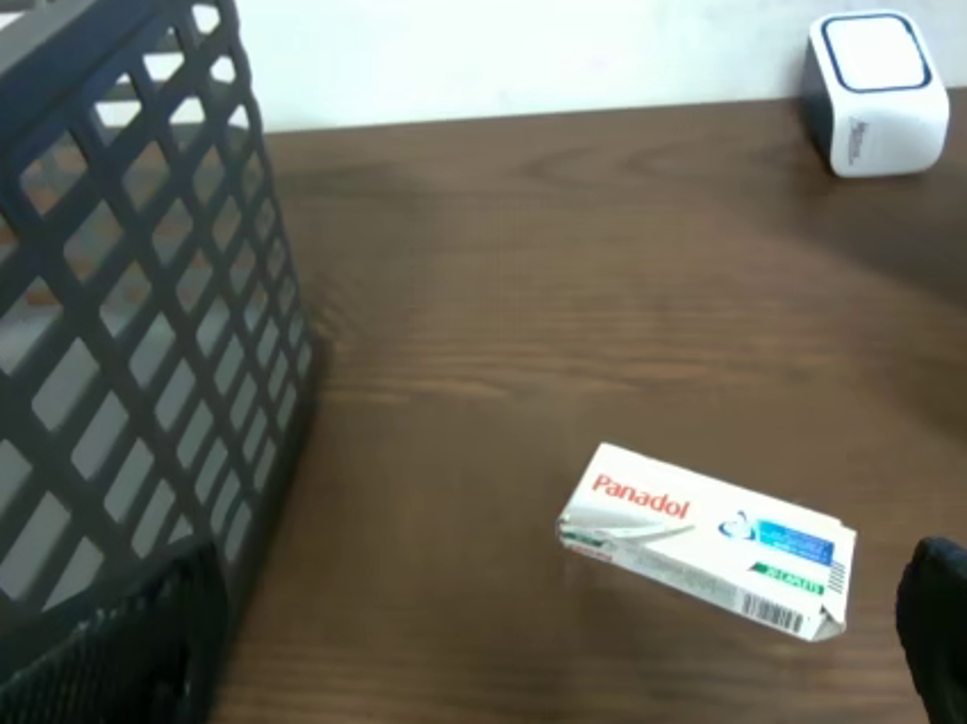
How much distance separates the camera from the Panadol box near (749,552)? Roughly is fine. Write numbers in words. Thirty-three centimetres
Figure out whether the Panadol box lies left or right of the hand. Right
